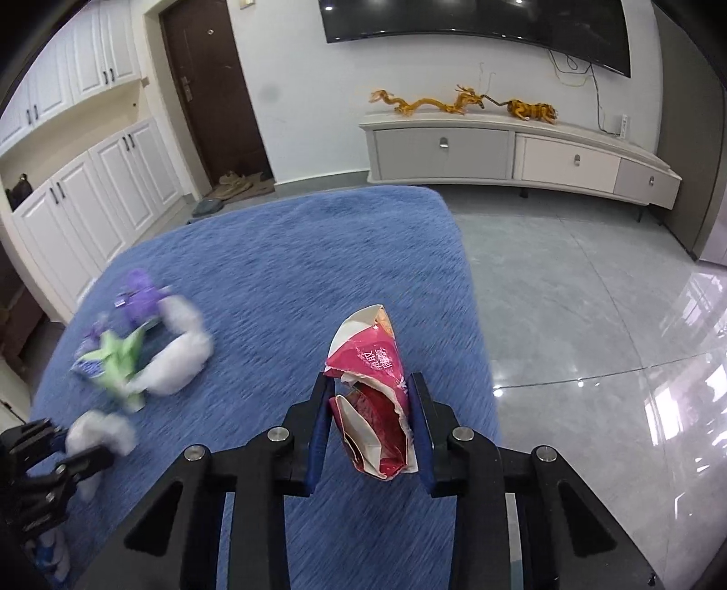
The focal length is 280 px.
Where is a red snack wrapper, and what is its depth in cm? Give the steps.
Location: (372, 416)
Opposite edges: (329, 402), (406, 387)
Apparent span = √((406 − 329)² + (402 − 387)²) = 78 px
Real span ≈ 2.9 cm
Distance from the camera = focal length × real span / apparent span = 280 × 2.9 / 78 = 10.4 cm
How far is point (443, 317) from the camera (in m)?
0.167
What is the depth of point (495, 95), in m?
0.930
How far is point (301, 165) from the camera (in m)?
1.370
